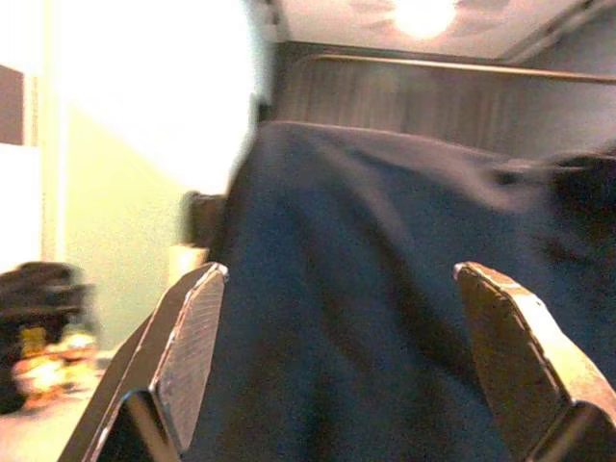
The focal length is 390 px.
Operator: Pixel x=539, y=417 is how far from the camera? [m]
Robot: 0.070m
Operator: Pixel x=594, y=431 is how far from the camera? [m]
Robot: 0.065m
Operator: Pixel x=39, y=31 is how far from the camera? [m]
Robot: 1.021m
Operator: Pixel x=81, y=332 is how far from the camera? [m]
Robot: 0.957m
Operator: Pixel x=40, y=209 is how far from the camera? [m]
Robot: 1.071m
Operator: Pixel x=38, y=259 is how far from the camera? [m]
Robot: 1.088m
